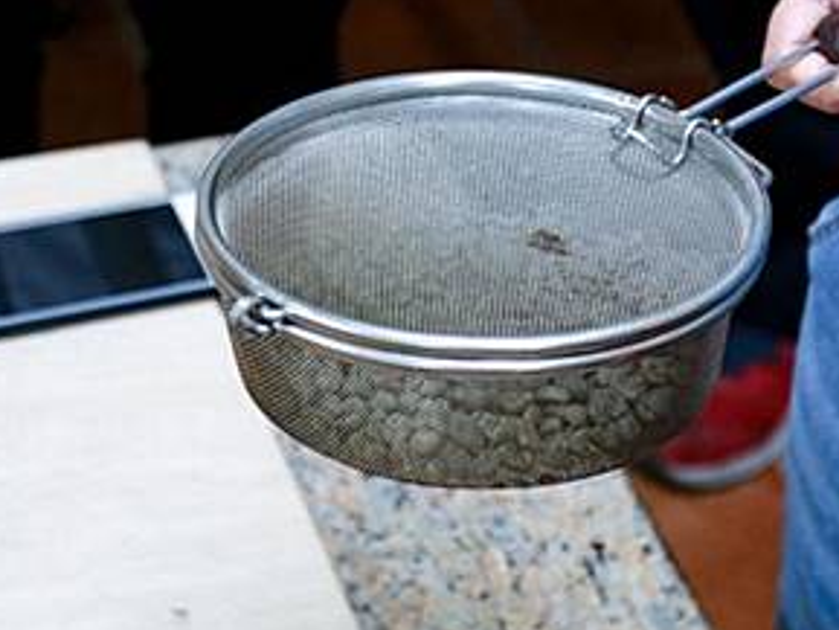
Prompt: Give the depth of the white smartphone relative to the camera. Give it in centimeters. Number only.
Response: 143.3

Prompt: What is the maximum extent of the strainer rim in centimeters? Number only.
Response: 17.8

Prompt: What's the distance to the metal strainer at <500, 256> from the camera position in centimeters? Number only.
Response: 115.4

